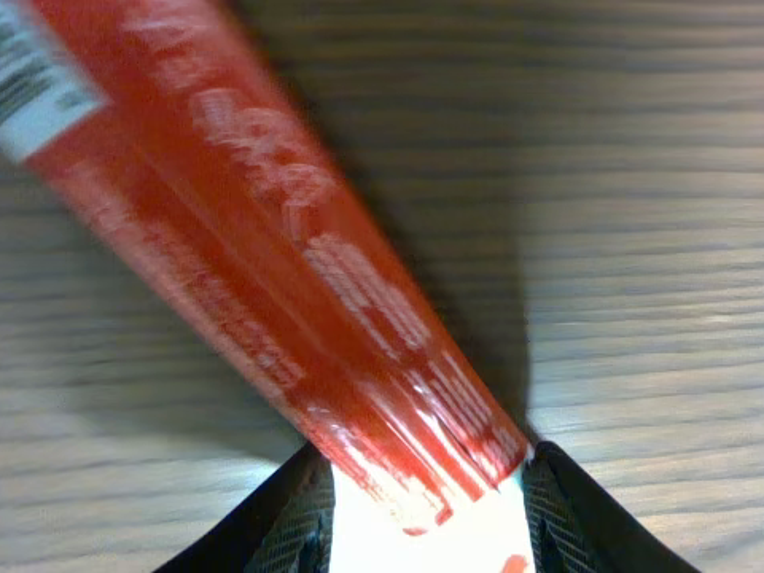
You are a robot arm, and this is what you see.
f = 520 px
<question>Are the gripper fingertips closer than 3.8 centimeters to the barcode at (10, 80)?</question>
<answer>no</answer>
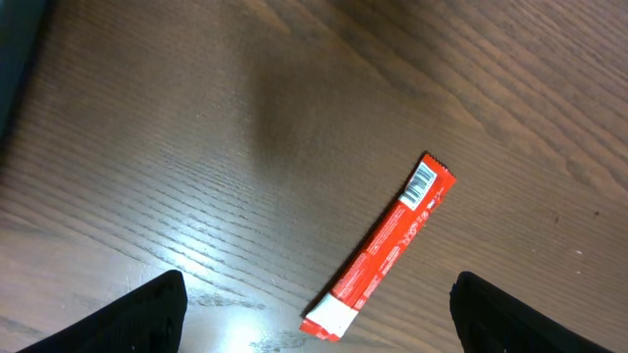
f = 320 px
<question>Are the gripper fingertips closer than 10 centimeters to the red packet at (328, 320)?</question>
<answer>no</answer>
